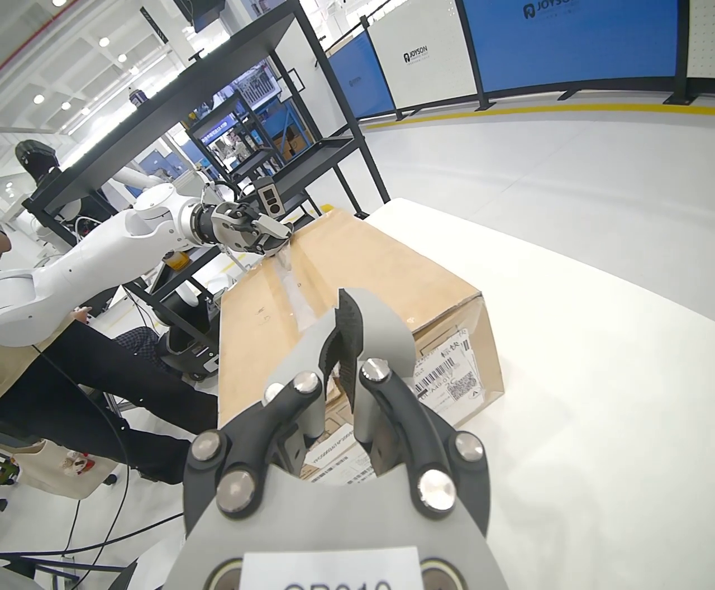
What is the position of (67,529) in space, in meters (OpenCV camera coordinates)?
(-1.684, 1.335, 1.449)

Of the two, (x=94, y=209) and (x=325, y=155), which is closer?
(x=325, y=155)

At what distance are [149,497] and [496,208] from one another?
7.599 ft

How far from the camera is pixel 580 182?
4.037 feet

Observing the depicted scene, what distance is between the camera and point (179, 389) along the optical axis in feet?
3.354

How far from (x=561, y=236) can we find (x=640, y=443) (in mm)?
1178

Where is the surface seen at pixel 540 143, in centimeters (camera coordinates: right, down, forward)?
(121.2, -101.4, 158.1)

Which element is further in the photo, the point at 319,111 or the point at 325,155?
the point at 319,111

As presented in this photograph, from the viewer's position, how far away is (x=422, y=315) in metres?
0.199

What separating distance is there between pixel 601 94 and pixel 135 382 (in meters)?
3.035

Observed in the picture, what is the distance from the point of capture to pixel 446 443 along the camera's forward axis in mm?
69

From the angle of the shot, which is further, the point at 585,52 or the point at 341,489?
the point at 585,52

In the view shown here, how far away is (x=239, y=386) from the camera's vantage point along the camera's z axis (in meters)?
0.261

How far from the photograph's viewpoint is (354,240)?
1.069 feet

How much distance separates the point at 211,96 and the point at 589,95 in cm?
242.5

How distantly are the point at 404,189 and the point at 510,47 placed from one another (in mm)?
1318

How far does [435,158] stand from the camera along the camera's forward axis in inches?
83.44

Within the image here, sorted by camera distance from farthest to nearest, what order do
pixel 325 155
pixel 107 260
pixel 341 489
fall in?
pixel 325 155 → pixel 107 260 → pixel 341 489

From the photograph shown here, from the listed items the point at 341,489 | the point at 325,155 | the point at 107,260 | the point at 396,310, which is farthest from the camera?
the point at 325,155

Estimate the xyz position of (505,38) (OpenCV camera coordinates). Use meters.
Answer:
(1.145, -1.946, 1.731)

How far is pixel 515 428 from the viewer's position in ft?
0.852

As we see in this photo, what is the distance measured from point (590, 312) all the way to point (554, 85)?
2494 mm

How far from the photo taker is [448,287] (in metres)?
0.206
